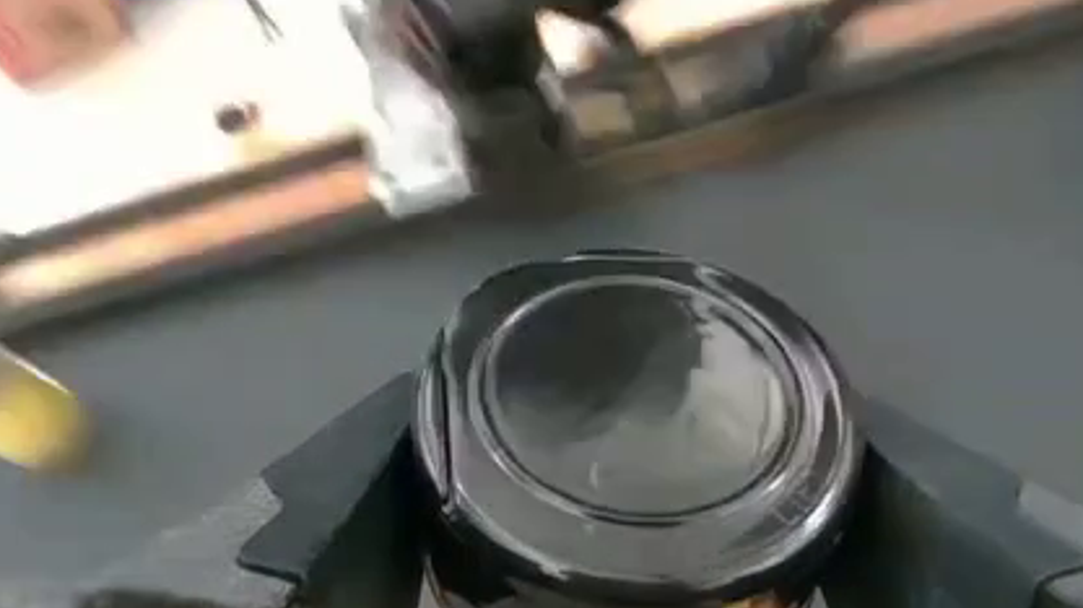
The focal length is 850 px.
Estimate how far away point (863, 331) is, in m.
0.38
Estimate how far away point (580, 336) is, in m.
0.09
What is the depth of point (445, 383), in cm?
8.9
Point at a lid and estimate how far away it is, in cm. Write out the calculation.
Position in the image: (642, 437)
Edge pixels: (419, 424), (850, 424)
Apparent size = 850 - 419 = 431 px
Real size ≈ 4.3 cm
Depth = focal length · real size / apparent size = 850 · 4.3 / 431 = 8.5 cm
